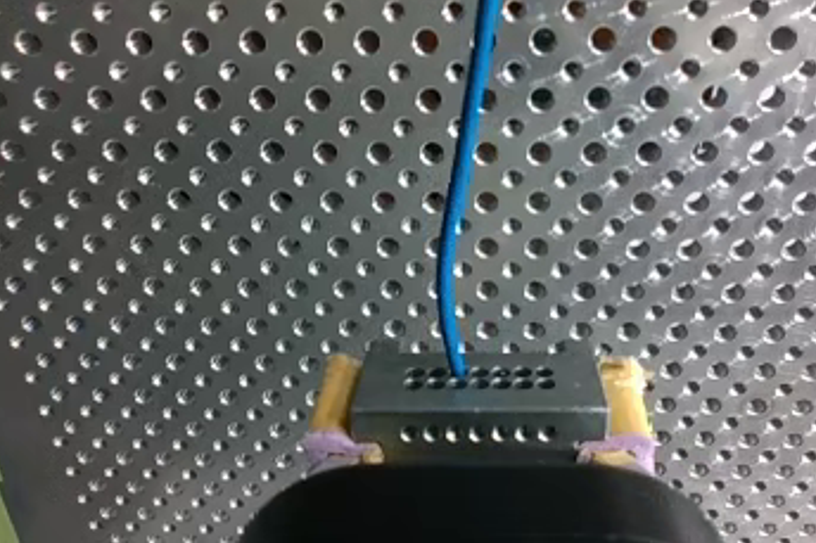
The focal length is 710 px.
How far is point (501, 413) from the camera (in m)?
0.109
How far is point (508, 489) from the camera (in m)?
0.081
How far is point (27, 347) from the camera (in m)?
0.318
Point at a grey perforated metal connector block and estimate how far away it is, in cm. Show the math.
Location: (513, 413)
Edge pixels: (354, 401), (603, 401)
Apparent size = 603 - 354 = 249 px
Real size ~ 3.9 cm
Depth = focal length * real size / apparent size = 710 * 3.9 / 249 = 11.1 cm
